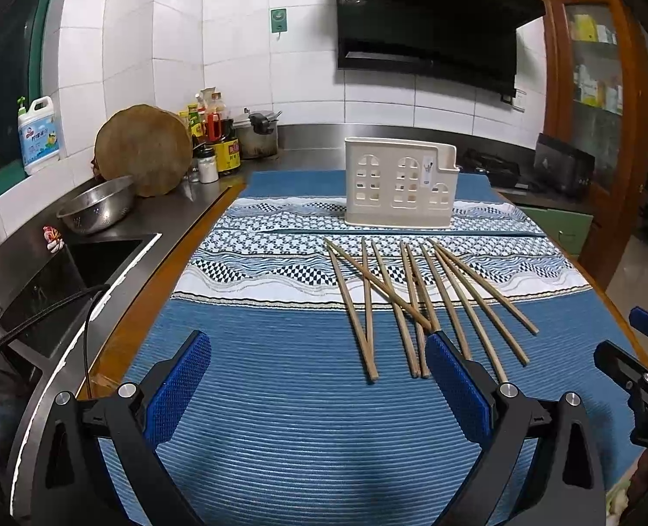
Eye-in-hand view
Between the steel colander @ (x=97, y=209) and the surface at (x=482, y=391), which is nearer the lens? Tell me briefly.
Going with the surface at (x=482, y=391).
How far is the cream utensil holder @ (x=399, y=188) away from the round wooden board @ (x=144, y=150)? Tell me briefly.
~28.5 inches
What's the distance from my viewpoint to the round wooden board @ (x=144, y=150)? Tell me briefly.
Depth: 24.1 inches.
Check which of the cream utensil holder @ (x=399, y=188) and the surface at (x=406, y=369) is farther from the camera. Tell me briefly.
Looks like the cream utensil holder @ (x=399, y=188).
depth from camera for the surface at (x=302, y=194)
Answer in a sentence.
That's 23.1 inches.
